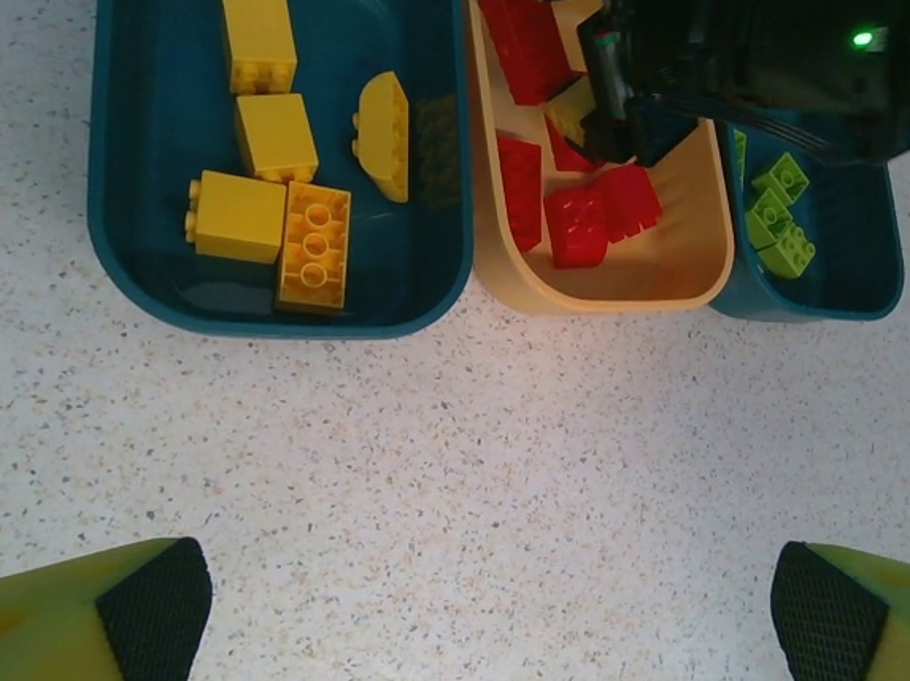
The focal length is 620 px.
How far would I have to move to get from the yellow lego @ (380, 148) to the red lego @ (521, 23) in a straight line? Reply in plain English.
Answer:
105 mm or so.
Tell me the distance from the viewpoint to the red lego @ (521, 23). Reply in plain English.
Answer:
That's 337 mm.
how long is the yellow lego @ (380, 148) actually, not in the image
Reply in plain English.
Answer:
About 63 mm.
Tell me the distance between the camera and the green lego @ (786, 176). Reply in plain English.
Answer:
The camera is 482 mm from the green lego @ (786, 176).
